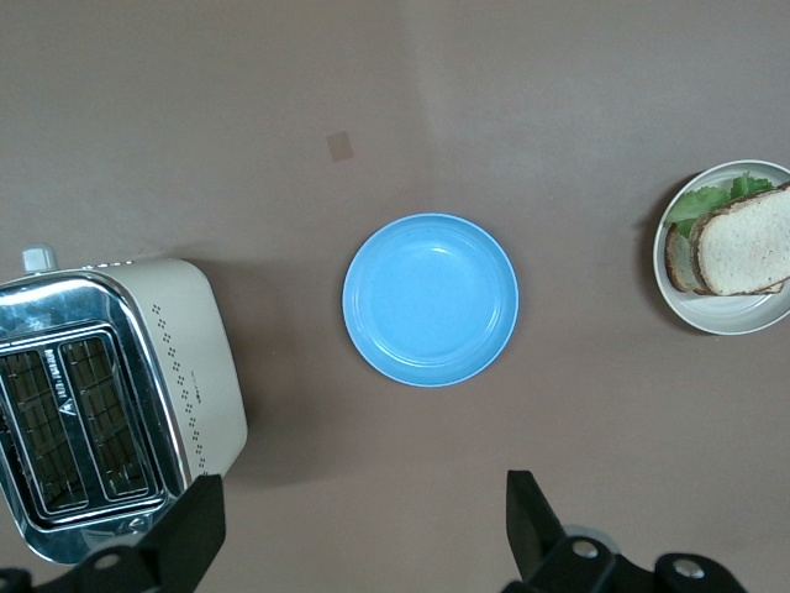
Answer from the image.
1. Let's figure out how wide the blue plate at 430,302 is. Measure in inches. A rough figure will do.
8 inches
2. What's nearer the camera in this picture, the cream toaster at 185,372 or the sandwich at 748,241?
The cream toaster
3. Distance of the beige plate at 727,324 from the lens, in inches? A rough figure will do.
22 inches
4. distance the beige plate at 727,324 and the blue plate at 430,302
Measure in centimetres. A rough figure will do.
35 centimetres
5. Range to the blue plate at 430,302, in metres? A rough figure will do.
0.56 metres
